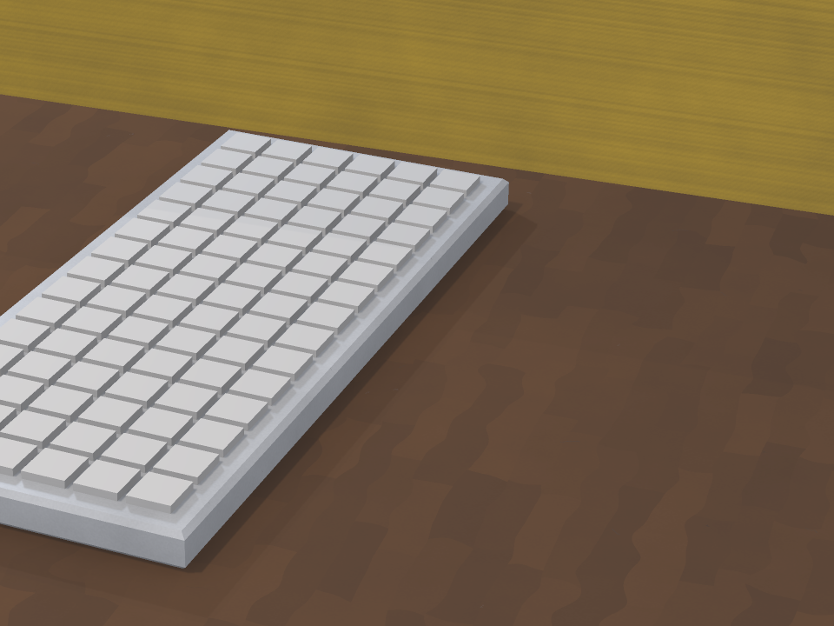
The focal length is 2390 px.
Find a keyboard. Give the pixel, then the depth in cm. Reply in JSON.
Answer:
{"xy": [215, 335], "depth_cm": 85.9}

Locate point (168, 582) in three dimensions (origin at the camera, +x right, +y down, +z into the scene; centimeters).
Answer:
(-7.8, 8.4, 74.7)

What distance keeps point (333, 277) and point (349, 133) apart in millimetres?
436

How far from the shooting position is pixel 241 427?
0.801 m

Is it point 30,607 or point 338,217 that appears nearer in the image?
point 30,607

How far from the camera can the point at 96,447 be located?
0.787m

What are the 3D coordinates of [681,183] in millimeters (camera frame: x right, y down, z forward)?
(142, -70, 1285)

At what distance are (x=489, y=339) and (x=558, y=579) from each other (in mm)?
162

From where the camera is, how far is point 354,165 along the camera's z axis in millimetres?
997

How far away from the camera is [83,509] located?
759 mm

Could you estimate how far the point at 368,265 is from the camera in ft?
2.994

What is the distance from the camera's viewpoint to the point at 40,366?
836mm

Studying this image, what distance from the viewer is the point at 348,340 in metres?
0.864

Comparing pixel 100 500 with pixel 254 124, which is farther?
pixel 254 124

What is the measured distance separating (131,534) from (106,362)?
102 millimetres

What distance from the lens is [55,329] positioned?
86.6 cm

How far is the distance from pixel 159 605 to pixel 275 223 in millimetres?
245

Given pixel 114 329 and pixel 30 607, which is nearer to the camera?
pixel 30 607
